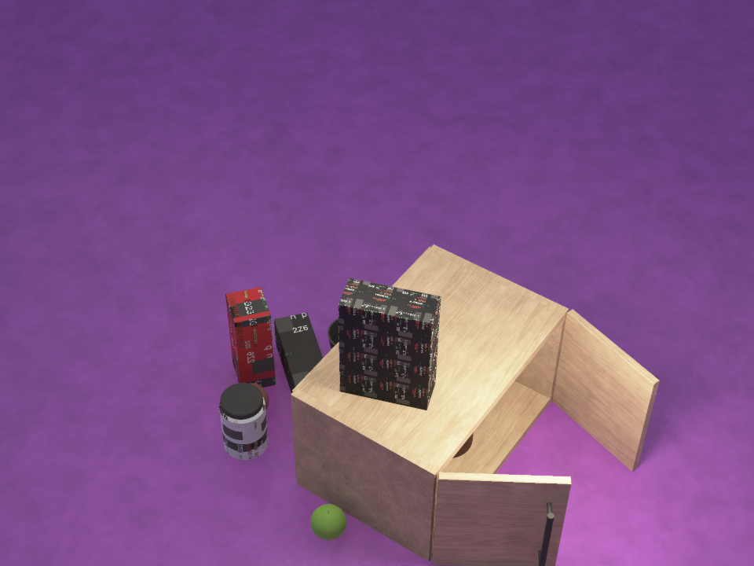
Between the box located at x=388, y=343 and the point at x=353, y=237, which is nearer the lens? box located at x=388, y=343
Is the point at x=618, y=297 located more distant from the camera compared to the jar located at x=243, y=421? Yes
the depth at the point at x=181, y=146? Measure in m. 2.99
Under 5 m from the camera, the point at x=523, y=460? Yes
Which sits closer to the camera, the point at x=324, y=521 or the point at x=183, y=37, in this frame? point at x=324, y=521
